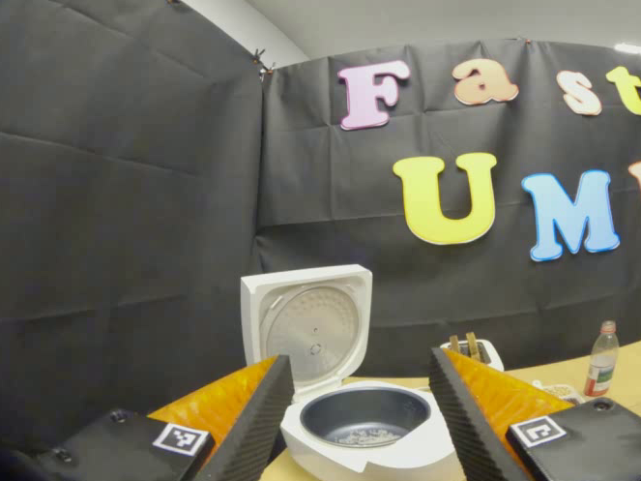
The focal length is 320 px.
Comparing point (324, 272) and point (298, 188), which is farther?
point (298, 188)

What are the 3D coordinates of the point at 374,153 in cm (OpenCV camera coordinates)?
(18.9, -35.1, 104.3)

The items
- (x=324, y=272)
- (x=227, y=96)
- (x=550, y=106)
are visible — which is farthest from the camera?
(x=227, y=96)

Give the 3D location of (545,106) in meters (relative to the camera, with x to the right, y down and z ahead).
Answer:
(0.803, -0.539, 0.791)

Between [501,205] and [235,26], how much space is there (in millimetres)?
2668

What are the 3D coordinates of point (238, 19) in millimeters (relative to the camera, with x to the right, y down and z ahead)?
(-822, -2207, 2028)

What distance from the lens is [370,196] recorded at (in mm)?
1021

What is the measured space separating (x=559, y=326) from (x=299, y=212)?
1.010m

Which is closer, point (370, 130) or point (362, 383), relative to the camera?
point (362, 383)

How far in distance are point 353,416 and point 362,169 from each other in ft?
2.848

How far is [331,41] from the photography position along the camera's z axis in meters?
2.710

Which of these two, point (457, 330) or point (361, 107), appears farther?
point (361, 107)

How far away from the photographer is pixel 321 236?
1064mm

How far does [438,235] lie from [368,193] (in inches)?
11.32

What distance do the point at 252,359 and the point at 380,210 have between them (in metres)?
0.708

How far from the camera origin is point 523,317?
79.6 cm

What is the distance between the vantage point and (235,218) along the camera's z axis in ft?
3.569

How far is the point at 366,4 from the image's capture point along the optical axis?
203.4 cm

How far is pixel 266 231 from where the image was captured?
114.6 centimetres

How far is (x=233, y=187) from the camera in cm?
109.1

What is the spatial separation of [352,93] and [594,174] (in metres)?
1.003

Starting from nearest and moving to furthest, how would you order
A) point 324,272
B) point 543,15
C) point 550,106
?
1. point 324,272
2. point 550,106
3. point 543,15

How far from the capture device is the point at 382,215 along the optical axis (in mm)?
995
